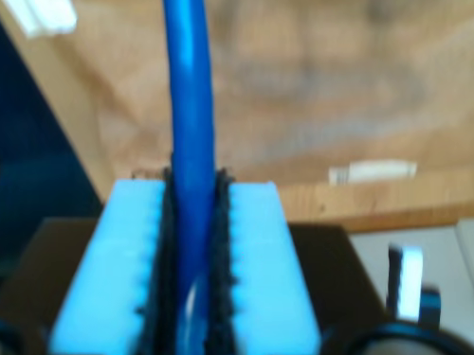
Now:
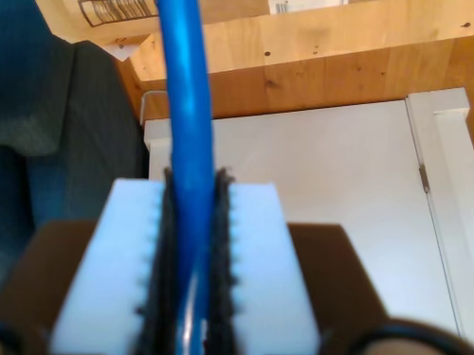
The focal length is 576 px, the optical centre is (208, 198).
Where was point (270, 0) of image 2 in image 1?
[331, 169]
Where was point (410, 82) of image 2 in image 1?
[460, 208]
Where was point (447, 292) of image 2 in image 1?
out of view
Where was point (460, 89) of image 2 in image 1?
out of view
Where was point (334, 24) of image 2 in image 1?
[394, 182]
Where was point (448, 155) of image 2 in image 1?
out of view
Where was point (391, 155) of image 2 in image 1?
[445, 284]
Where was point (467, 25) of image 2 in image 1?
out of view
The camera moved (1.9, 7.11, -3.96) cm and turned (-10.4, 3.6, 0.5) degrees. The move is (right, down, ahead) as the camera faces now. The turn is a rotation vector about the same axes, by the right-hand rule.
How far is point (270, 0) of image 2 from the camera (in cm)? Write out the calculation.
In image 1: (331, 169)
Lens distortion: small
Without the rotation = (331, 169) rotated by (10.4, -3.6, -0.5) degrees = (295, 62)
Shift in y = 62 - 0 = 62 px
Pixels from centre = 62 - 198 = -136 px
Depth = (focal length · move down - pixels from centre · move ahead) / shift = (576 · 7.11 - (-136) · (-3.96)) / 62 = (4095.36 - 538.56) / 62 = 3556.8 / 62 = 57.4 cm
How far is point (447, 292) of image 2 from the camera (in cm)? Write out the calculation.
In image 1: out of view, so can't triangulate
Depth by eye ≈ 176.9 cm
